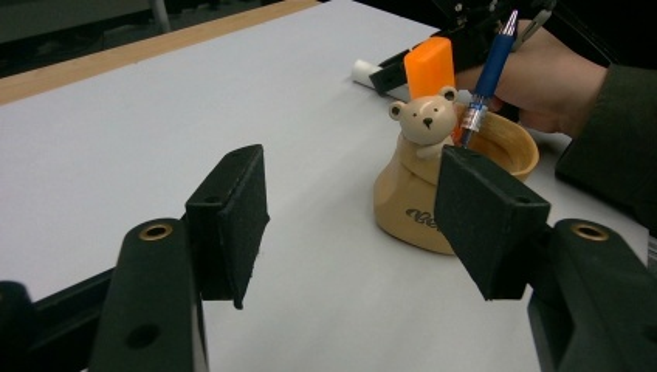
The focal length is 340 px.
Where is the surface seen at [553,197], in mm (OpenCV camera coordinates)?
(189, 11, 277)

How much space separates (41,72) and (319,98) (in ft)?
1.07

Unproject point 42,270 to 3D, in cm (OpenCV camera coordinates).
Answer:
(-16.6, 5.0, 19.5)

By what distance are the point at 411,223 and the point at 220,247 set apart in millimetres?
158

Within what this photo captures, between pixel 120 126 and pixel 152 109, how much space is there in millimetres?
35

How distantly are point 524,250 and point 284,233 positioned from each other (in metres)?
0.17

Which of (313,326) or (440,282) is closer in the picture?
(313,326)

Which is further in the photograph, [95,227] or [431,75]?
[95,227]

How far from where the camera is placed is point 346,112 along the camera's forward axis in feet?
1.13

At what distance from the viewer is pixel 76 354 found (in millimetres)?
62

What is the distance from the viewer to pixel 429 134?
0.17m

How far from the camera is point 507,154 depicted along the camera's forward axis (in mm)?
215

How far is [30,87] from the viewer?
14.12 inches

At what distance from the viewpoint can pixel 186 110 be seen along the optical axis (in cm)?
32.4

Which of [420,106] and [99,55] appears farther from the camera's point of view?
[99,55]

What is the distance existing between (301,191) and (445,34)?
0.20 meters

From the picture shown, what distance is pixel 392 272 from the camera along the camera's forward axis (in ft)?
0.70

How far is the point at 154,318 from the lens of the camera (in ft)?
0.17

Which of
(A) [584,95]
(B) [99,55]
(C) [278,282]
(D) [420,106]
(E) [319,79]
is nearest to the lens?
(D) [420,106]

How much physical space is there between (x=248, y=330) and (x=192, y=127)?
7.80 inches

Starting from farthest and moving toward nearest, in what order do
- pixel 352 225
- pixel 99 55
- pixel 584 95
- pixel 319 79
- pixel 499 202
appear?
pixel 99 55 > pixel 319 79 > pixel 584 95 > pixel 352 225 > pixel 499 202

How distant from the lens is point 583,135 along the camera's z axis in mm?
265

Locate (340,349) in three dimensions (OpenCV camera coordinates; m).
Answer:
(0.007, 0.087, 0.178)
